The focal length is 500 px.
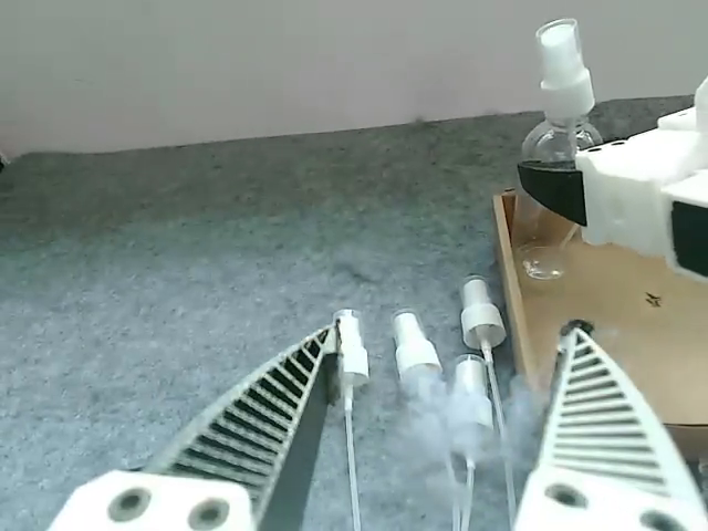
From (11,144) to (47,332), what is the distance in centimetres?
28.9

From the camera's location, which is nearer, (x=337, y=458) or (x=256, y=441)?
(x=256, y=441)

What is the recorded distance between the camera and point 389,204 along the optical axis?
38.7cm

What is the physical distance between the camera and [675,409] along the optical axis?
9.54 inches

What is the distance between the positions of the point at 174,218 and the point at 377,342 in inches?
8.79

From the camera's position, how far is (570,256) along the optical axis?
0.317 meters

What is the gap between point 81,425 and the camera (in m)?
0.298

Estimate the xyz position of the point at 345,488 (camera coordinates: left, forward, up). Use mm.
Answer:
(4, 245, -109)

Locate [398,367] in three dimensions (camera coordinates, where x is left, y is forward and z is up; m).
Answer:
(-0.025, 0.271, -0.056)

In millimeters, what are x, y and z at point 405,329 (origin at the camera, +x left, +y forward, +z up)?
(-29, 283, -36)

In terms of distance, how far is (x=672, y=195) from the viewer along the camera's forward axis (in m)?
0.159

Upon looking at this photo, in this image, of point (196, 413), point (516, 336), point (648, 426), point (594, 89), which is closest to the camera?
point (648, 426)

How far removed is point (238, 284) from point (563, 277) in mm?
217

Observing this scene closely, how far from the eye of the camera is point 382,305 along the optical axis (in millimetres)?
319

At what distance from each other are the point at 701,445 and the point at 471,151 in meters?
0.272

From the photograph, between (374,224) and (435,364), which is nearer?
(435,364)

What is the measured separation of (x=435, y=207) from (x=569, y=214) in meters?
0.163

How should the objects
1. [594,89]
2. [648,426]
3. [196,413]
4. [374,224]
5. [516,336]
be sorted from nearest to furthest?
[648,426] → [516,336] → [196,413] → [374,224] → [594,89]

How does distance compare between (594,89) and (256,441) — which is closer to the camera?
(256,441)

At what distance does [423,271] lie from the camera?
333 mm

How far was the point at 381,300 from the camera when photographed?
0.323 metres

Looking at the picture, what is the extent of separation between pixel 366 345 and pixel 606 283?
0.485ft

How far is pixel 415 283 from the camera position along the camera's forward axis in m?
0.327
